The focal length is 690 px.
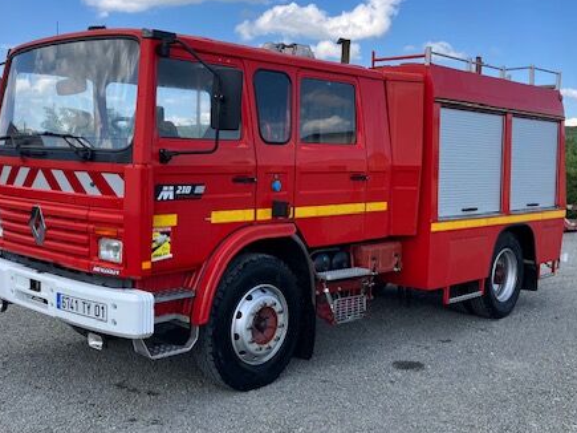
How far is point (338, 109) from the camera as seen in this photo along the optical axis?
5742 millimetres

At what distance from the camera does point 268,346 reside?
5.24 m

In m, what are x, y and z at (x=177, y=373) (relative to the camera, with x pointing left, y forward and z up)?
(0.88, 5.45, -1.24)

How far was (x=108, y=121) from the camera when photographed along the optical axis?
14.9ft

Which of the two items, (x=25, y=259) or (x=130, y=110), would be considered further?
(x=25, y=259)

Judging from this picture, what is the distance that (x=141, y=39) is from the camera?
442 cm

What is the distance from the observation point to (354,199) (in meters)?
5.86

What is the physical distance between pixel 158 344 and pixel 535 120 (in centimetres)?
546

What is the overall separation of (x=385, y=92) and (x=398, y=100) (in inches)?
6.0

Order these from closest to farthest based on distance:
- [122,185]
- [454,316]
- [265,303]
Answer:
[122,185] < [265,303] < [454,316]

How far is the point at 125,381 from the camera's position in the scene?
17.2ft

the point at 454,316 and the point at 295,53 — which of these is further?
the point at 454,316

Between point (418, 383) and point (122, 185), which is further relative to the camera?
point (418, 383)

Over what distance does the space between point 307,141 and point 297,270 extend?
1.03m

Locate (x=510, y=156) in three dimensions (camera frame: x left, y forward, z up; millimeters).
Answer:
(-2489, 7726, 679)

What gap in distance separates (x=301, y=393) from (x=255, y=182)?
5.26 ft

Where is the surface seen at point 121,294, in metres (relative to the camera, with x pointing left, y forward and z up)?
(1.04, 4.29, -0.48)

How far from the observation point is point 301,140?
540 cm

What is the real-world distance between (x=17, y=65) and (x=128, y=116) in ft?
5.04

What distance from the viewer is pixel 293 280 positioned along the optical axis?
5.33 meters

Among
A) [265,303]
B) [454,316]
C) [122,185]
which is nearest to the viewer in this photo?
[122,185]

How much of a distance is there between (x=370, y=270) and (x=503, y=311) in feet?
8.27

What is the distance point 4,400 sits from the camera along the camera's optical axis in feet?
15.8
